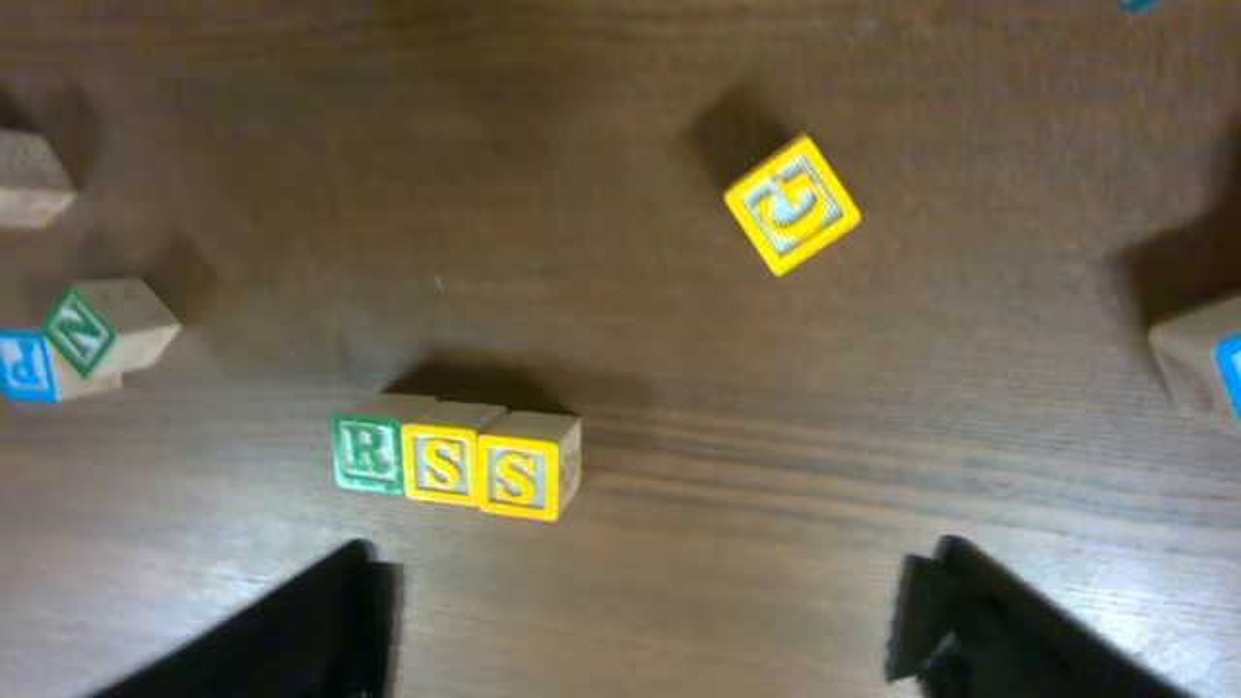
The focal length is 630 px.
Query: How wide must the gripper open to fit around the stray cube at x=790, y=204 (mm)? Roughly is fine. Don't use digits.
Result: thirty millimetres
Query: What's the depth to the blue-faced cube at x=41, y=377 (mm)? Roughly is fine. Don't use digits.
Result: two hundred seventy millimetres
Query: The stray cube at x=790, y=204 to the blue-faced cube at x=41, y=377, how far (mm)? Roughly is fine. Don't use digits.
Result: three hundred seventeen millimetres
Query: Estimate depth: the stray cube at x=790, y=204. In mm, please. Roughly is fine. Don't use digits.
Result: one hundred eighty-nine millimetres
